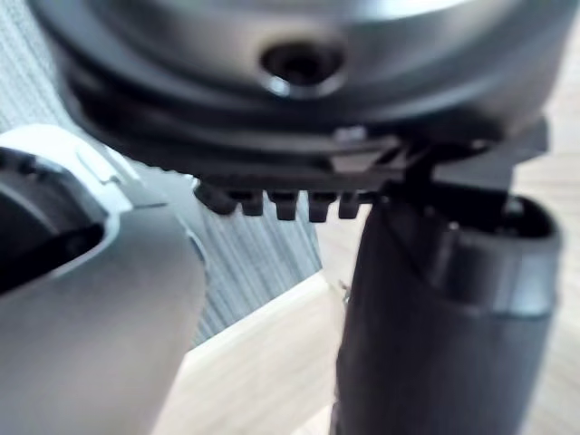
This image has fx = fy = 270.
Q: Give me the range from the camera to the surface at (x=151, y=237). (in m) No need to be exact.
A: It's 0.16 metres away.
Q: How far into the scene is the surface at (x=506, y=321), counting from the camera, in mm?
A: 41 millimetres.
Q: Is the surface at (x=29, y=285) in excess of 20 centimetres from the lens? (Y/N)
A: N.
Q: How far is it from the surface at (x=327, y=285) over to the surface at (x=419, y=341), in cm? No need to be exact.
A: Approximately 68 centimetres.
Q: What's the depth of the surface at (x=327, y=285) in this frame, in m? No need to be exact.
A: Roughly 0.71 metres from the viewpoint.
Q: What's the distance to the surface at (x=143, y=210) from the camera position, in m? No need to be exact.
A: It's 0.17 metres away.
